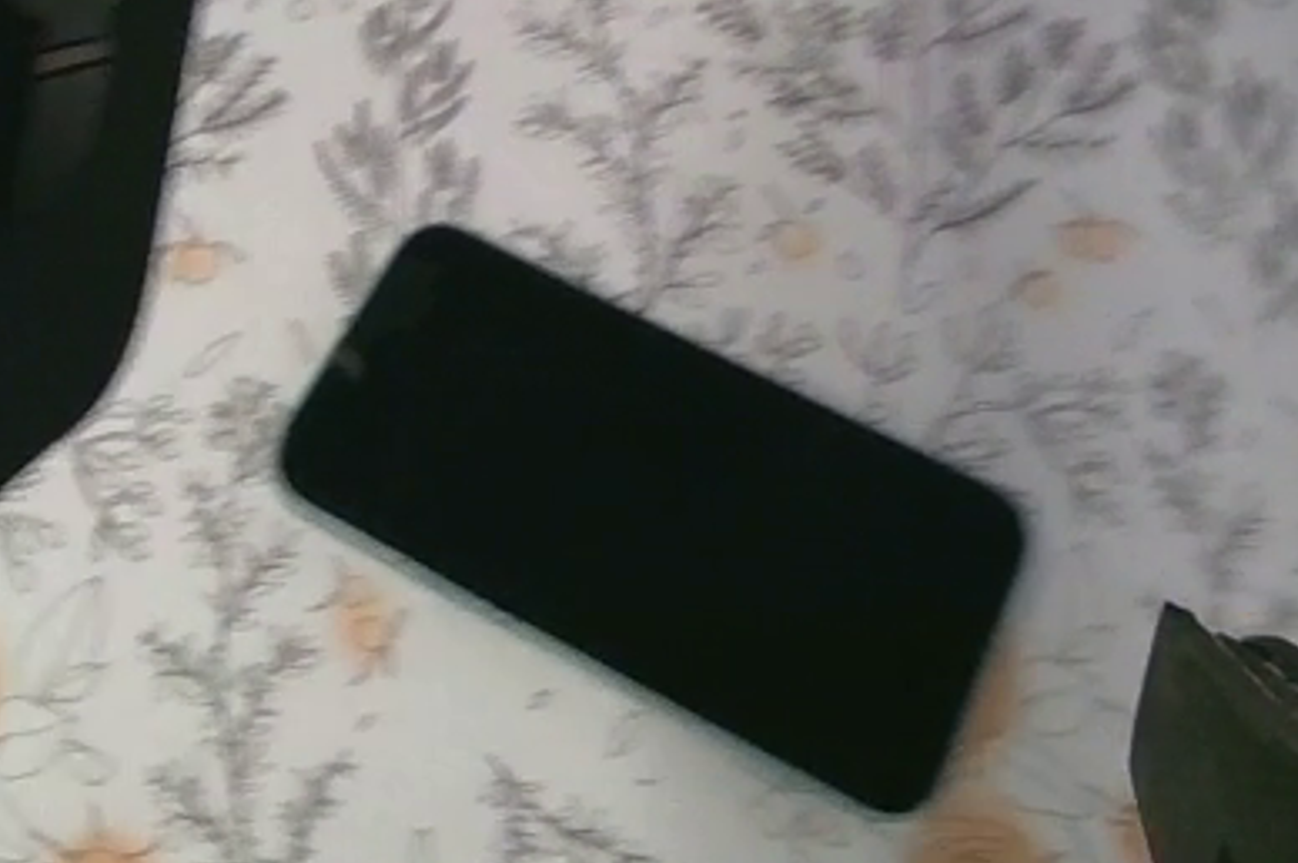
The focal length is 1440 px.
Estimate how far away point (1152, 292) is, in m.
0.323
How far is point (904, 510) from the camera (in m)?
0.292
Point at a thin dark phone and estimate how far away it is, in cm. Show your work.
Position in the image: (730, 543)
Edge pixels: (346, 341), (979, 675)
Size in pixels = √((979 - 346)² + (675 - 341)²) = 716 px
Actual size ≈ 14.5 cm
Distance from the camera = focal length × actual size / size in pixels = 1440 × 14.5 / 716 = 29.2 cm
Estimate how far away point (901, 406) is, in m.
0.310
